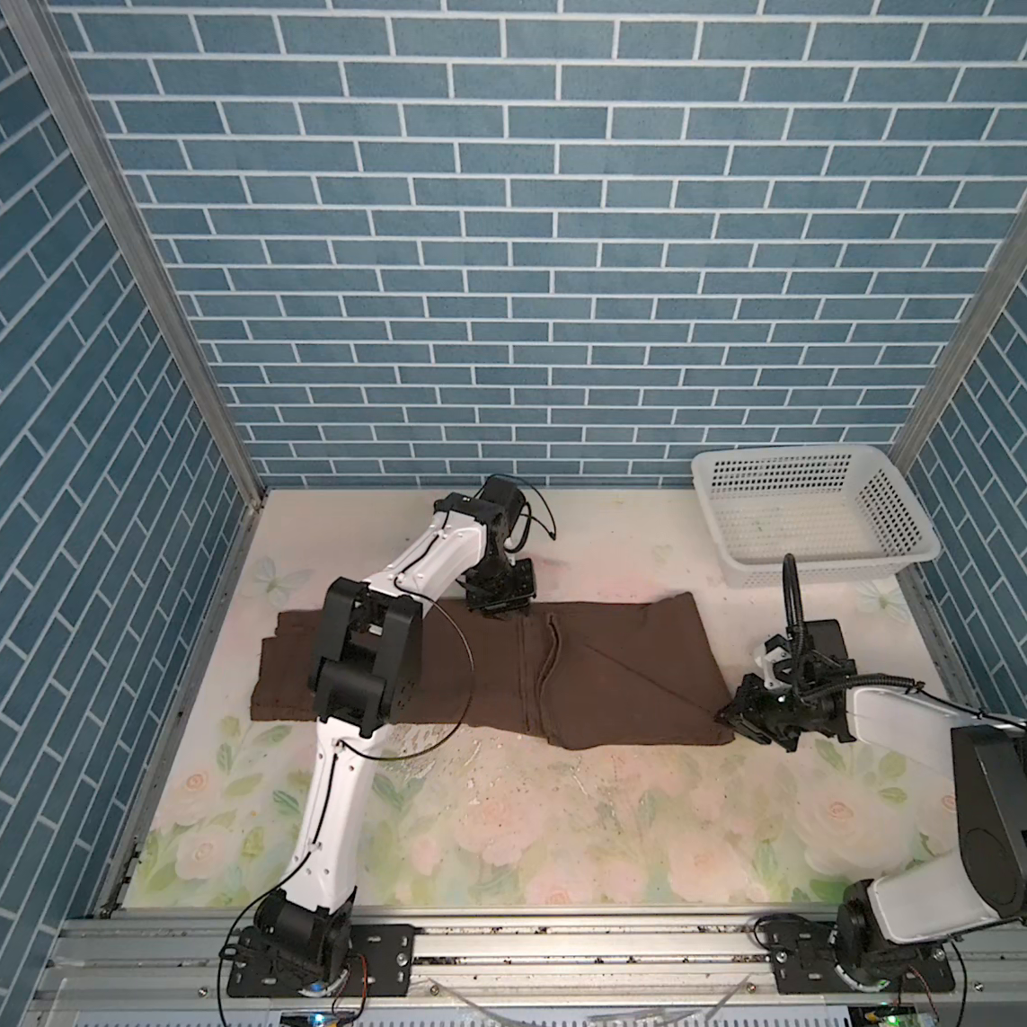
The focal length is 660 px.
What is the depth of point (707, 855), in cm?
83.1
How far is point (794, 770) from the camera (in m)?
0.90
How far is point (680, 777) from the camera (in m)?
0.90
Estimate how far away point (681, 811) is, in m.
0.87
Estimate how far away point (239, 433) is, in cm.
116.8
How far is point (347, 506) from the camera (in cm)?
121.6
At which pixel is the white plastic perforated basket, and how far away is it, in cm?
(777, 516), 119.9 cm
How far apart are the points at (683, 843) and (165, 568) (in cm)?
83.5
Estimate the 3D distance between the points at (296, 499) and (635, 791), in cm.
79.8
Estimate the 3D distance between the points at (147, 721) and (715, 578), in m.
0.89
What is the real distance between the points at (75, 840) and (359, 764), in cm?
44.4
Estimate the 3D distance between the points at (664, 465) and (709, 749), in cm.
53.5
